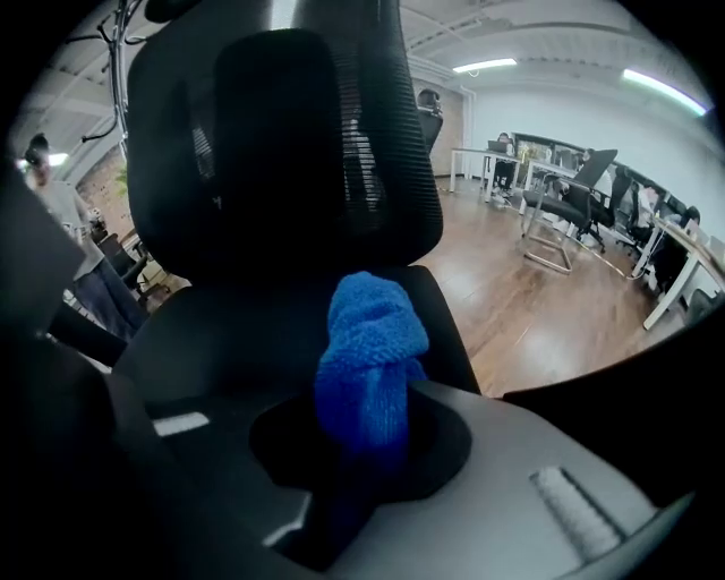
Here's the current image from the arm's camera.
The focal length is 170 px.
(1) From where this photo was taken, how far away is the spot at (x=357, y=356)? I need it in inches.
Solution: About 3 inches
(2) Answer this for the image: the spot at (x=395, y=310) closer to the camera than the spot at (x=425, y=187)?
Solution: Yes
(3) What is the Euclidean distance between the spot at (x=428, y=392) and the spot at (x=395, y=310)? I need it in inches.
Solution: About 2 inches
